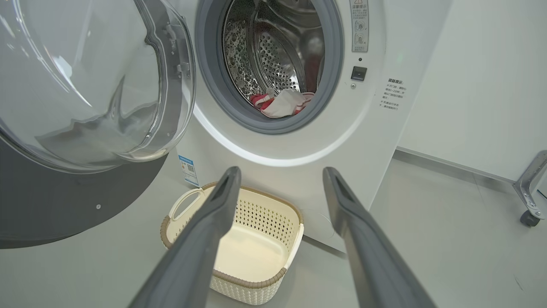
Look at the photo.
Looking at this photo, what's the depth of pixel [199, 160], in cm?
62.2 centimeters

Looking at this photo, what's the depth of pixel [280, 137], in cm?
47.3 centimeters

Looking at this photo, what's the depth of pixel [310, 199], in cm?
50.6 centimeters

Looking at this photo, what's the depth of pixel [146, 269], in cm?
50.3 centimeters

Looking at this photo, what's the depth of pixel [470, 168], in cm?
84.6 centimeters

Looking at this photo, what's the depth of pixel [307, 233], in cm?
58.1 centimeters

Can you tell how far pixel [313, 26] is from the camera, in cm?
63.2 centimeters

Can you estimate how far pixel [313, 26] is from pixel [307, 233], in cm?
61.5 centimeters

